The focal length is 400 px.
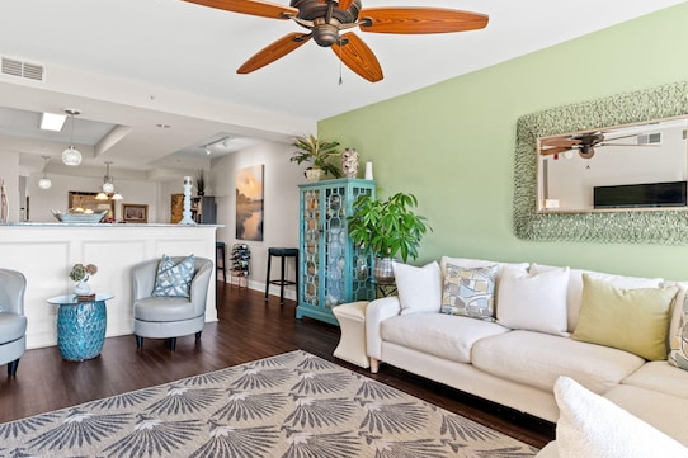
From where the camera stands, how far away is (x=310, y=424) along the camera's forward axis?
242 centimetres

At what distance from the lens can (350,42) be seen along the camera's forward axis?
240 cm

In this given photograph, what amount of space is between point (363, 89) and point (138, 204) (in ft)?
29.9

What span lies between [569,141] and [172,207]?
10.1 metres

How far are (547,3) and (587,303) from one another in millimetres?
1966

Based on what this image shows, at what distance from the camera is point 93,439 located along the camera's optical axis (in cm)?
215

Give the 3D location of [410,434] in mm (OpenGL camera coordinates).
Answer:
(372, -1161, -2327)

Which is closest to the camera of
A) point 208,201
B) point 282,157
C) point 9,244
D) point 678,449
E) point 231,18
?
point 678,449

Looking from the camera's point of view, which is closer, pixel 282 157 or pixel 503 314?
pixel 503 314

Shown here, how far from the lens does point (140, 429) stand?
7.48 ft

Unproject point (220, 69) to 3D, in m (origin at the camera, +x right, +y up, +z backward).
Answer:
(-1.16, 1.50, -3.71)

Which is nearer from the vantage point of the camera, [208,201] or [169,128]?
[169,128]

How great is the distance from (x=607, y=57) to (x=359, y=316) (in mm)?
2707

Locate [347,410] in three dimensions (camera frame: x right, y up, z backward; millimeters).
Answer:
(16, -1155, -2602)

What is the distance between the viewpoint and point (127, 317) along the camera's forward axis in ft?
14.1

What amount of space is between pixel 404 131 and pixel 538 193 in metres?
1.63

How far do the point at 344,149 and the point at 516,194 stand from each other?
93.0 inches

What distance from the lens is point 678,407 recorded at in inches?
68.4

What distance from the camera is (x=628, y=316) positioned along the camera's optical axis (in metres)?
2.42

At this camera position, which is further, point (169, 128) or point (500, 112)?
point (169, 128)

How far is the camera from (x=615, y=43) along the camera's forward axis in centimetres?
300

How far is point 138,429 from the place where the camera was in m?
2.28

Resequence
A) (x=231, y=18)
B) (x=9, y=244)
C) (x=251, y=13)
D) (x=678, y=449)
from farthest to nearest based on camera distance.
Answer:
1. (x=9, y=244)
2. (x=231, y=18)
3. (x=251, y=13)
4. (x=678, y=449)
